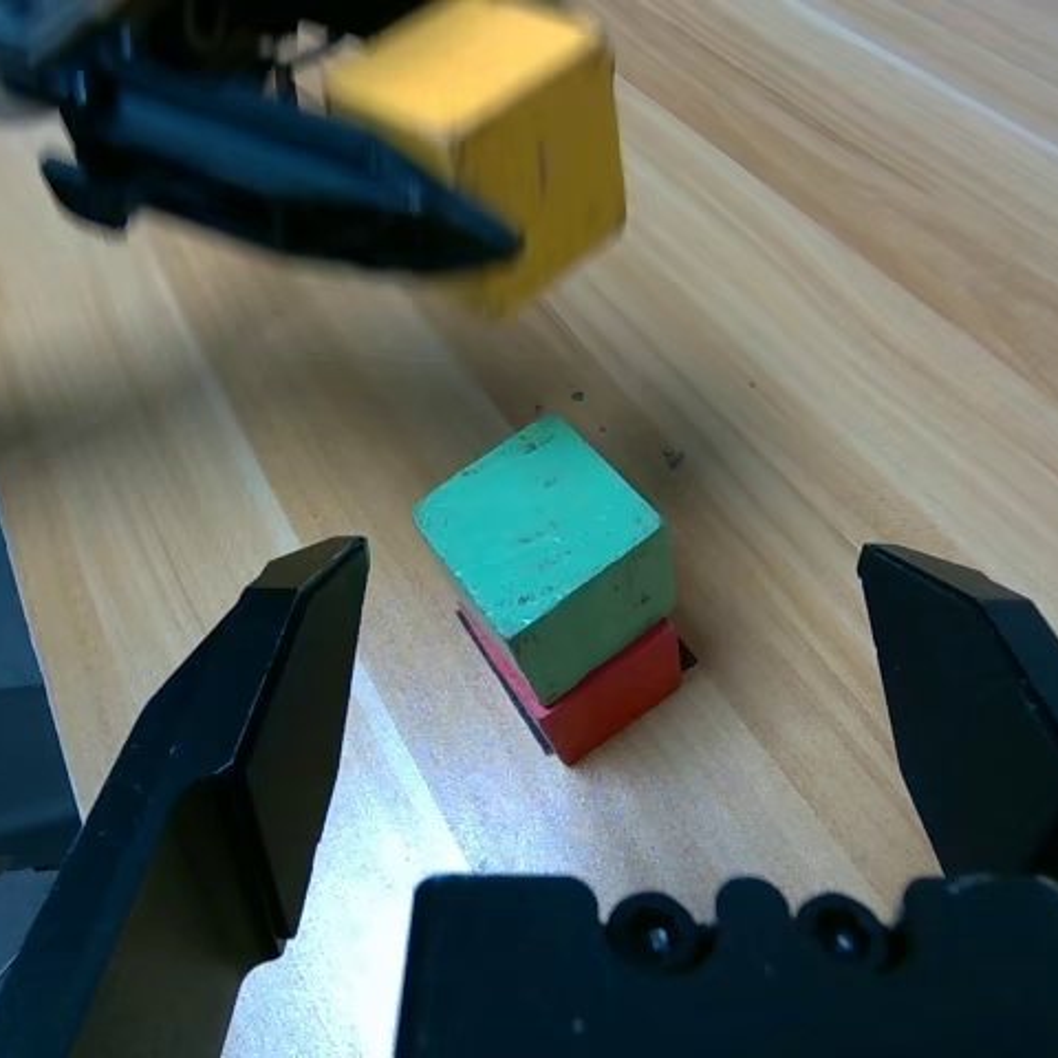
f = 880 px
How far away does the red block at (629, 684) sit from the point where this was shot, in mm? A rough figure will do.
Its depth is about 216 mm.
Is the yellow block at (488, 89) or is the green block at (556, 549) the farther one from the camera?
The green block, it's more distant.
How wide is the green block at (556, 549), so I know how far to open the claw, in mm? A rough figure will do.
Roughly 41 mm.
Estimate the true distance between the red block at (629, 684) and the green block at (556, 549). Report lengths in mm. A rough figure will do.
About 55 mm.
